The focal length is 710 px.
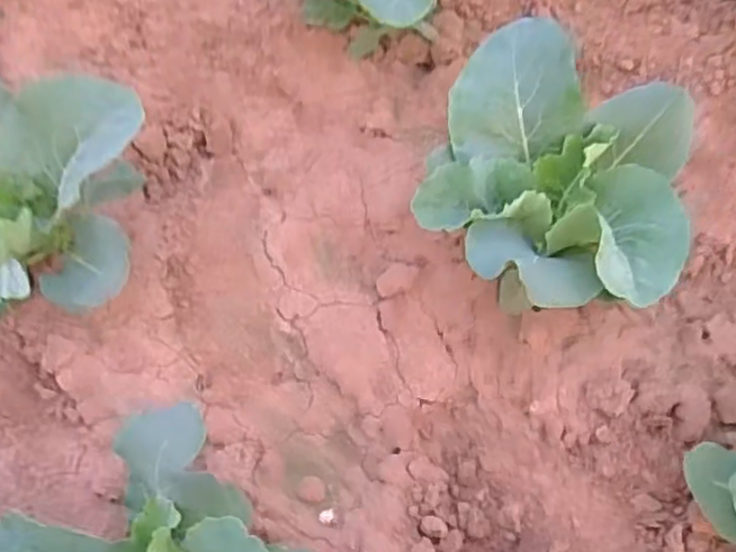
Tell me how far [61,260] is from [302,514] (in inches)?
14.97

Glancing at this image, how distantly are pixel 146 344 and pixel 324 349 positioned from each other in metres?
0.19

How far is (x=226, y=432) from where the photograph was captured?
70.4 centimetres

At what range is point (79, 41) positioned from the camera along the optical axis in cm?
99.3

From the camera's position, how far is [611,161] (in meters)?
0.76

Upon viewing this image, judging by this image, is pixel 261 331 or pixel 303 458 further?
pixel 261 331

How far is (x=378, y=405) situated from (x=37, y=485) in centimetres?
34.6

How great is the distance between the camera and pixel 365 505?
0.69 meters

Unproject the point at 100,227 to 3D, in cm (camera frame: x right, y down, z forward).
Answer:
(-25.9, -4.2, 69.6)

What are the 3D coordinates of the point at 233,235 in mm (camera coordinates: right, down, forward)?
(-159, -42, 845)

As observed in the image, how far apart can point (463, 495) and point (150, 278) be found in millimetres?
408

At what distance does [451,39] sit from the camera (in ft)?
3.16

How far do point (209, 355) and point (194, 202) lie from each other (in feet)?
0.71

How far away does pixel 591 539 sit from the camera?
0.67m

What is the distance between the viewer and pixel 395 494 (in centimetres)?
68.6

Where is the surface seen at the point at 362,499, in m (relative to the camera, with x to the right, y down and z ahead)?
(-0.006, 0.227, 0.690)

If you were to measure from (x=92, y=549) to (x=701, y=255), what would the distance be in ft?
2.29

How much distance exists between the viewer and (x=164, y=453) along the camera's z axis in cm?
52.6

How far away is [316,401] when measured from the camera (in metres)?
0.74
